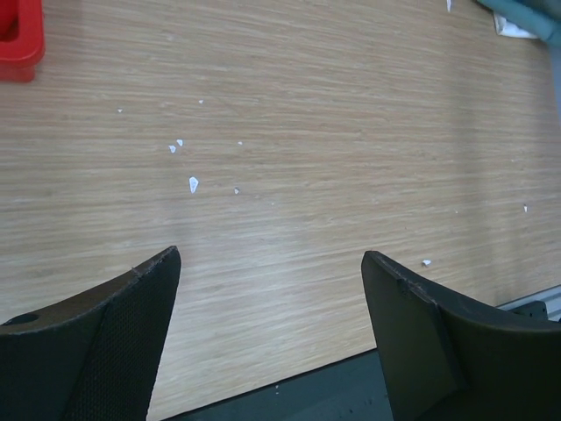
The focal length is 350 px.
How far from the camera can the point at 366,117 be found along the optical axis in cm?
46.7

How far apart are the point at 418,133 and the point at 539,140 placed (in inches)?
13.02

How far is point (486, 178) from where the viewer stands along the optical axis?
572 millimetres

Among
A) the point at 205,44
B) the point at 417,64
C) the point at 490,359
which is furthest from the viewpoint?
the point at 417,64

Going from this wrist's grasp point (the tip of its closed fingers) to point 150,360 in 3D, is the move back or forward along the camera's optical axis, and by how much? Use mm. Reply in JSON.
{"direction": "back", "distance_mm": 37}

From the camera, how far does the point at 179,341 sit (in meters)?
0.335

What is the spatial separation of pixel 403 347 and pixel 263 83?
1.176 feet

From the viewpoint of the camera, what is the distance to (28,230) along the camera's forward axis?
0.946ft

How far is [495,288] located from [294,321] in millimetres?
376

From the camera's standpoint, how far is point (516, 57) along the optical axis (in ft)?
2.118

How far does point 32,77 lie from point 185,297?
24.0cm

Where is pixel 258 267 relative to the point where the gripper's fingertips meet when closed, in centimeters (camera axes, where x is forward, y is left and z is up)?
(23.0, 2.2, -4.3)

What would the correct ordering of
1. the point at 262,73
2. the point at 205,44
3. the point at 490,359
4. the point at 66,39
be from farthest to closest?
the point at 262,73 → the point at 205,44 → the point at 66,39 → the point at 490,359

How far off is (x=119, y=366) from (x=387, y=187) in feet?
1.424

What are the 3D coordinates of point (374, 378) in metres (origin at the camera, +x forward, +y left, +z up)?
(0.432, -0.118, -0.210)

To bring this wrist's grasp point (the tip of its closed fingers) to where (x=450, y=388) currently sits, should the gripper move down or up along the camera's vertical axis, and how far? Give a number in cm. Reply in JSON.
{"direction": "down", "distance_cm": 2.1}

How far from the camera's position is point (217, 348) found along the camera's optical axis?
0.352 meters

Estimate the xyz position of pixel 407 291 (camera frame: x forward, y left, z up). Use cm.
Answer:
(9.9, -3.6, -2.3)

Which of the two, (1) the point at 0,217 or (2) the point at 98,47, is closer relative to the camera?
(1) the point at 0,217

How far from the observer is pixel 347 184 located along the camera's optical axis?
1.453 ft

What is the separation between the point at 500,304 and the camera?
22.13 inches

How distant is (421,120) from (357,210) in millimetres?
188

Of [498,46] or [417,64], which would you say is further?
[498,46]

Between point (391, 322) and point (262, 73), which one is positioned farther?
point (262, 73)

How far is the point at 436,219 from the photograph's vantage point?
0.511 m

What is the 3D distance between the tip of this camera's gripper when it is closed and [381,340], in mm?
55

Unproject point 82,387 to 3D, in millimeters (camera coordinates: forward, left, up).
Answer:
(73, 43, -37)
